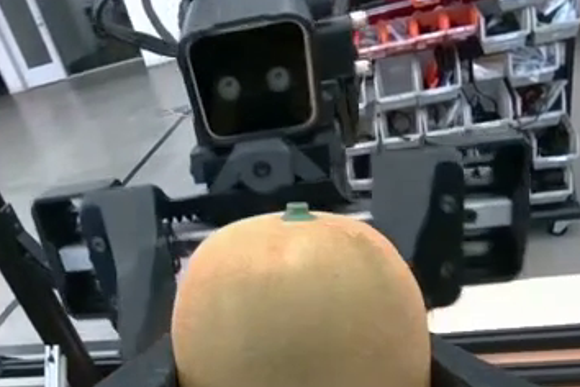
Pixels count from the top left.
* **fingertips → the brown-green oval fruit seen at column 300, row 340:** 0.029 meters.
